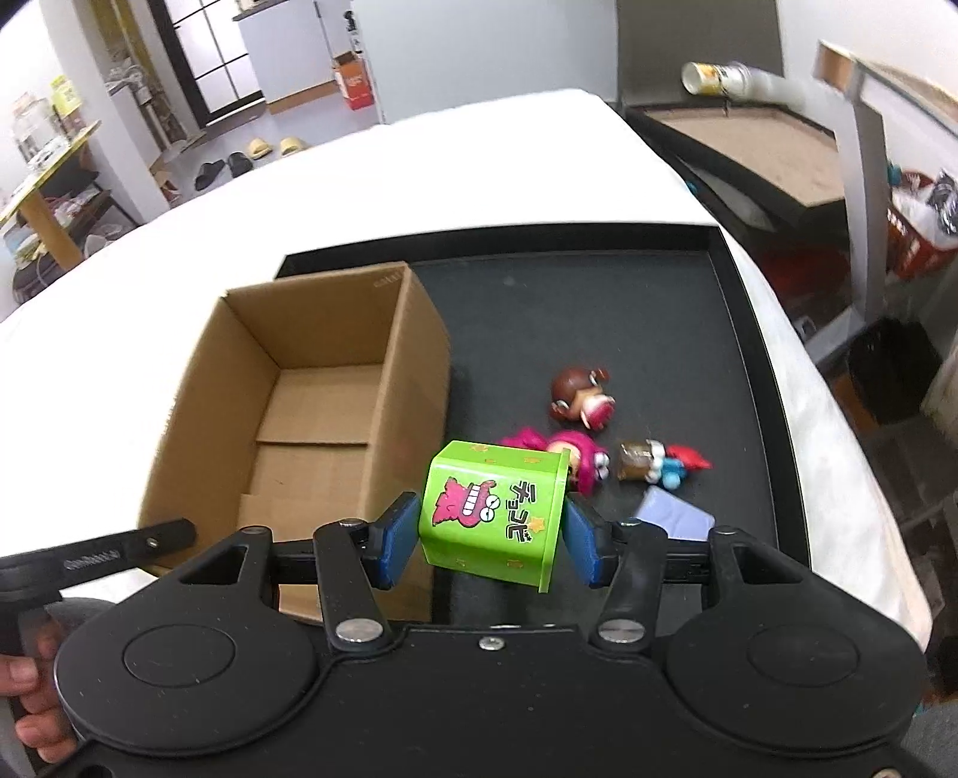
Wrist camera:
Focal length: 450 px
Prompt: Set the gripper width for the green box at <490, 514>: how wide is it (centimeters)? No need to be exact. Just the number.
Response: 4

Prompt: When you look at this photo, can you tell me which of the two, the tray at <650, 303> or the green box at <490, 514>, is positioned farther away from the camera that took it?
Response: tray

